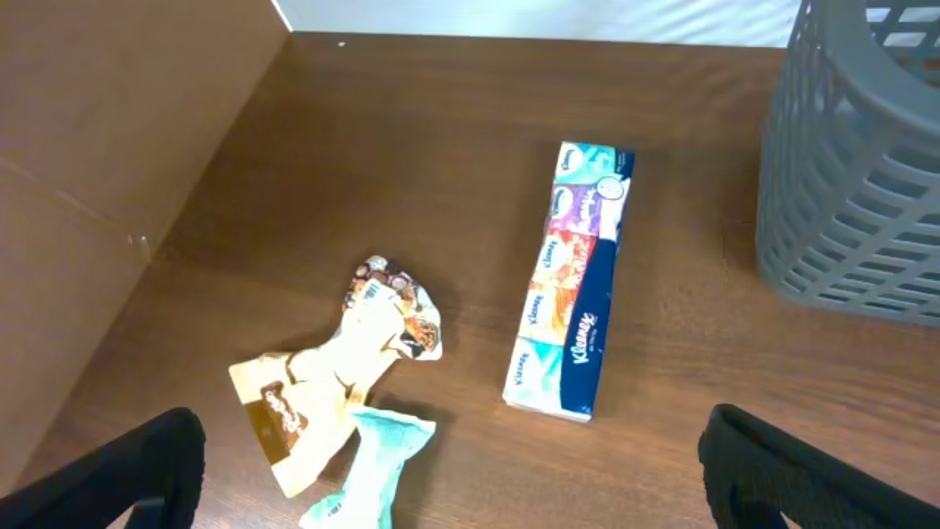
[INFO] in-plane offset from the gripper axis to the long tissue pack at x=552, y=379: 0.067 metres to the right, then 0.185 metres down.
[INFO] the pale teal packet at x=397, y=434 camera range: 0.429 metres.
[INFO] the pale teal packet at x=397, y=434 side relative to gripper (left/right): Left.
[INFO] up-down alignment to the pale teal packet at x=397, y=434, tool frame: 0.253 metres down.
